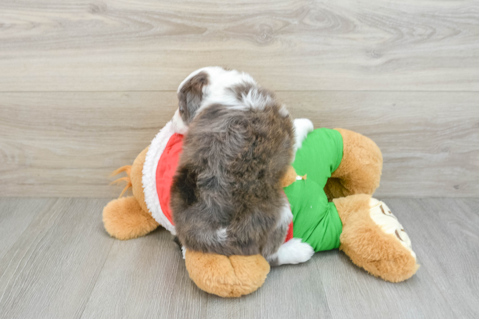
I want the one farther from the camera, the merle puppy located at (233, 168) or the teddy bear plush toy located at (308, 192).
the teddy bear plush toy

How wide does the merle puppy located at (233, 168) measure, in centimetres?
14 cm

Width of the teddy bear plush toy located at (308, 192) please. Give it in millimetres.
235 mm

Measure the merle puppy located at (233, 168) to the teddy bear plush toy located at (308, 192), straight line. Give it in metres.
0.13 m

